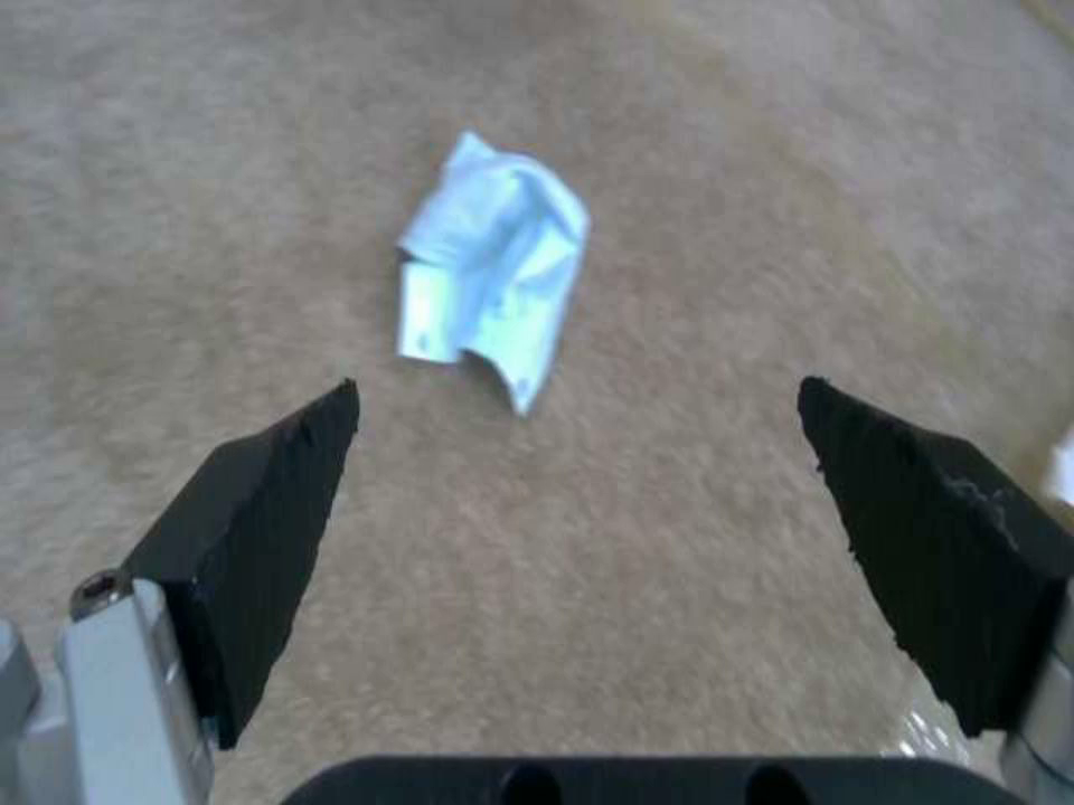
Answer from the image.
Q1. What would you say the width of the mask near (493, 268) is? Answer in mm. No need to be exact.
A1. 86

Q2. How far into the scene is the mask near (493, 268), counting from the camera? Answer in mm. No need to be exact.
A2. 272

